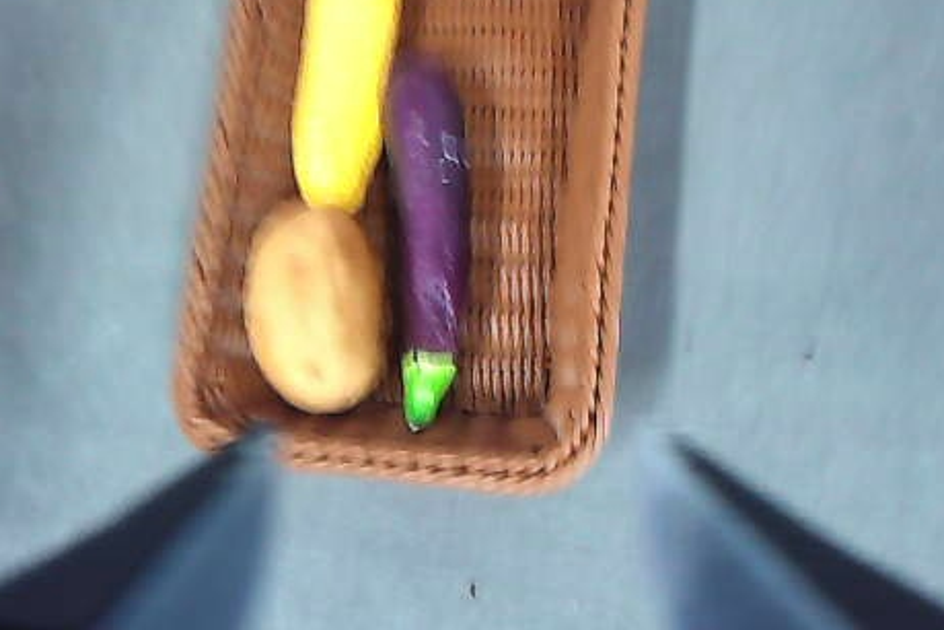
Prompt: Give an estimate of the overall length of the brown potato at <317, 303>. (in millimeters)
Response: ~92 mm

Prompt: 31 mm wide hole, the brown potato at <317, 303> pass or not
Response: no

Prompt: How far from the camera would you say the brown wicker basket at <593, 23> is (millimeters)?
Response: ~443 mm

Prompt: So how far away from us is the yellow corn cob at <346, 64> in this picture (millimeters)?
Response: ~441 mm

